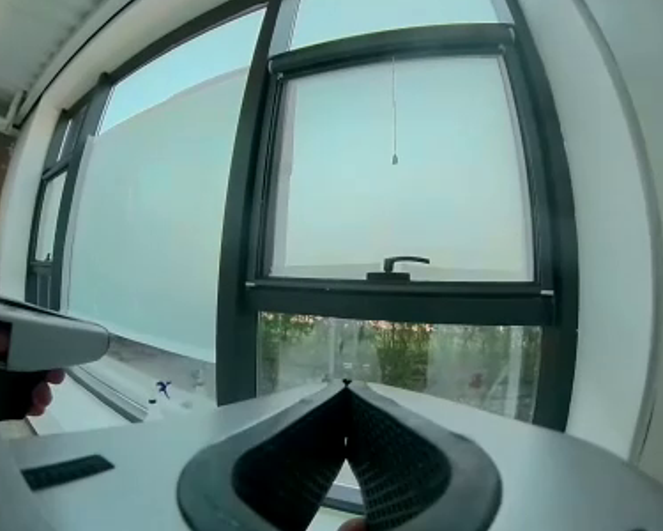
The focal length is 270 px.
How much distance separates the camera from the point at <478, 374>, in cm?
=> about 66.7 centimeters
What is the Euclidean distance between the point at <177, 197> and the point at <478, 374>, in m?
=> about 1.267 meters
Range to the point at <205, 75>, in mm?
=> about 1087 millimeters
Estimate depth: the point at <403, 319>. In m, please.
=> about 0.659 meters
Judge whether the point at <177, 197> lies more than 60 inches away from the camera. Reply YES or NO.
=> NO
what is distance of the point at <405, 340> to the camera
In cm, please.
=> about 73.5 centimeters
